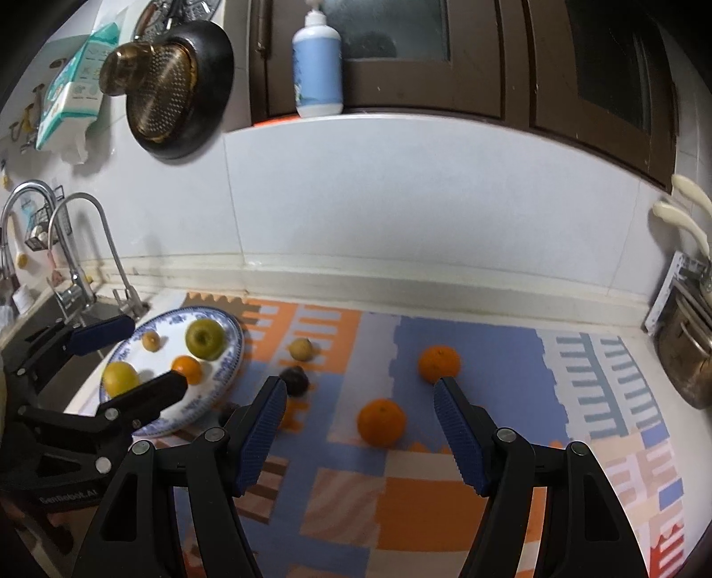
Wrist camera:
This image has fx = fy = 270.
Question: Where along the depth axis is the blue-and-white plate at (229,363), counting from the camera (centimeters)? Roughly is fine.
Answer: 27

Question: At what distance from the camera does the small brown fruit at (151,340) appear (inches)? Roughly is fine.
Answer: 11

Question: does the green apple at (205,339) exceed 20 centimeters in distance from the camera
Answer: yes

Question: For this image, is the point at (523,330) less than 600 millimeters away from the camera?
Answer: yes

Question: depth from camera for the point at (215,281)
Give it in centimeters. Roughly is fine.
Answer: 41

